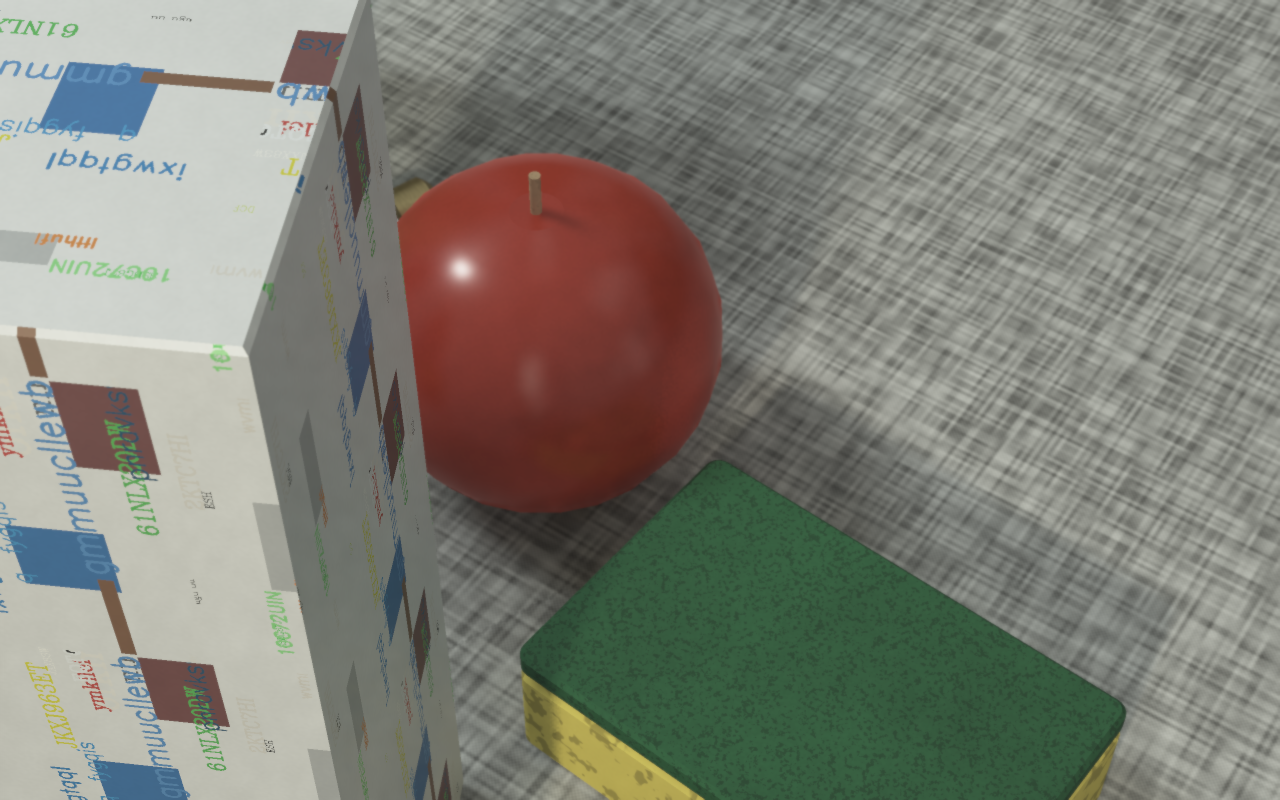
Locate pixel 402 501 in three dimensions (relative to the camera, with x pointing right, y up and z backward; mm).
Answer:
(-38, -16, -332)

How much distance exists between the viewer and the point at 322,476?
274 millimetres

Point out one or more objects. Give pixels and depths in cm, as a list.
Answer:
- sponge [797,672]: 40.9 cm

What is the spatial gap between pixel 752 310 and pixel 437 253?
0.369 feet

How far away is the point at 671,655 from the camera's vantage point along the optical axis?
0.41 meters

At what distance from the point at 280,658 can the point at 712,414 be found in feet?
0.76

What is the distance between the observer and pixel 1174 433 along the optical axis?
19.42 inches

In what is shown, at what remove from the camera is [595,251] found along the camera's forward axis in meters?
0.43

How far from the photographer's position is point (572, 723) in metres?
0.41

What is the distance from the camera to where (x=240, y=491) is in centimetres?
25.1

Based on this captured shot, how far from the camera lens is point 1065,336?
514 millimetres

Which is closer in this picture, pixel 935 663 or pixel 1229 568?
pixel 935 663

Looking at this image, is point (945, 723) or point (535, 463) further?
point (535, 463)

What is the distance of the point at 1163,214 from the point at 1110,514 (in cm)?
10.5

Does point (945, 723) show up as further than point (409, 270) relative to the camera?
No

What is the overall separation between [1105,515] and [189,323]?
0.29 m

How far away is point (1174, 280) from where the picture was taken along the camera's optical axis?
527mm

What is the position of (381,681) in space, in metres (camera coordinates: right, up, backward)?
(-0.041, -0.045, -0.328)
